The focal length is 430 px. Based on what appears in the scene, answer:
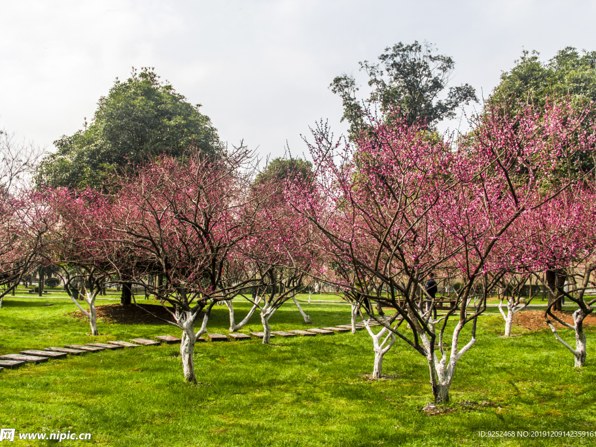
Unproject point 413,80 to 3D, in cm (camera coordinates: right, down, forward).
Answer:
(901, -1116, 3369)

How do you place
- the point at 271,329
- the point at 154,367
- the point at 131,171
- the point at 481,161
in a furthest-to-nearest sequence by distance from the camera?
1. the point at 131,171
2. the point at 271,329
3. the point at 154,367
4. the point at 481,161

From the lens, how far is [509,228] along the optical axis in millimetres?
9820

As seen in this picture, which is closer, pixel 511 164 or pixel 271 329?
pixel 511 164

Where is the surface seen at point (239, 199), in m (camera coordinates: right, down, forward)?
(-1.85, -0.77, 13.61)

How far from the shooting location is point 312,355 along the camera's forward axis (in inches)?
470

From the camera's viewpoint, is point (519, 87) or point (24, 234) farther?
point (519, 87)

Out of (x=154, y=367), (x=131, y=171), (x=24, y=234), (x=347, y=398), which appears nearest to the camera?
(x=347, y=398)

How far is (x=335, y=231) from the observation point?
356 inches

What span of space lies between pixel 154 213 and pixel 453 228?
5.16m

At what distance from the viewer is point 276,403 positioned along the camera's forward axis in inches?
312

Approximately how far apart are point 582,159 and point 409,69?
17.6 metres

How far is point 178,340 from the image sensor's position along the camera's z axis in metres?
13.1

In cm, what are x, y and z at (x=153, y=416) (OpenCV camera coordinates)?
(-234, 312, 689)

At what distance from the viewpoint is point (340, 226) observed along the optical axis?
9173mm

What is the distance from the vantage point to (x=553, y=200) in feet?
43.0

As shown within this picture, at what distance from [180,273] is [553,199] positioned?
11.0 metres

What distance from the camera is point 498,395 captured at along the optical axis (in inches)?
324

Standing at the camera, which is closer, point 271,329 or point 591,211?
point 591,211

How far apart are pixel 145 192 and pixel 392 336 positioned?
662cm

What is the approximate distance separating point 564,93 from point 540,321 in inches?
456

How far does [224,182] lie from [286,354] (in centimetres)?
533

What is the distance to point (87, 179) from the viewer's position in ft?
76.0
